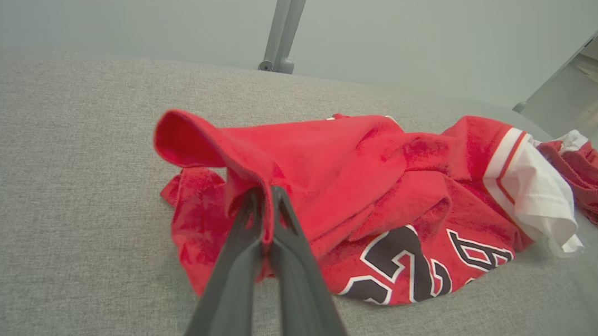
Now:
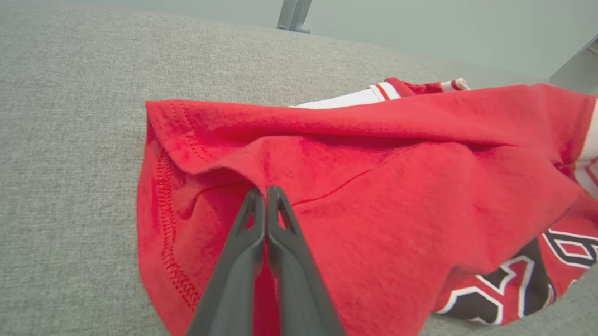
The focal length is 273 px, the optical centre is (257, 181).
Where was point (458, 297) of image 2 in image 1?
[355, 282]
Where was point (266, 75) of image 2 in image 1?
[233, 114]
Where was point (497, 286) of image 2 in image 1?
[390, 276]
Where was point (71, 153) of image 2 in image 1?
[78, 177]
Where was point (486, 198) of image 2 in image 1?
[375, 211]
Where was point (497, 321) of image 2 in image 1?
[386, 301]
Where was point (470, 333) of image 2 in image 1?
[370, 314]
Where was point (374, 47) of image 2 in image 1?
[336, 84]
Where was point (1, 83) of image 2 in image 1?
[27, 124]
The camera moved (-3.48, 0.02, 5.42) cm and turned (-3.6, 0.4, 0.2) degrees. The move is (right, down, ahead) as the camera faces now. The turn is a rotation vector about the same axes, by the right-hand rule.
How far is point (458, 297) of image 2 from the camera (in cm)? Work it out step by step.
In image 1: (355, 282)
Lens distortion: too large to triangulate
Estimated depth ≈ 13.0 cm
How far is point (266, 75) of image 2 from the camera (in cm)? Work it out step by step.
In image 1: (233, 114)
Lens distortion: small
Without the rotation = (233, 114) rotated by (3.6, -0.4, -0.2) degrees = (230, 96)
Shift in x = 230 − 266 = -36 px
Pixels from centre = 230 − 257 = -27 px
Depth = (focal length × move right − pixels from centre × move ahead) / shift = (273 × (-3.48) − (-27) × 5.42) / (-36) = (-950.04 − (-146.34)) / (-36) = -803.7 / (-36) = 22.3 cm
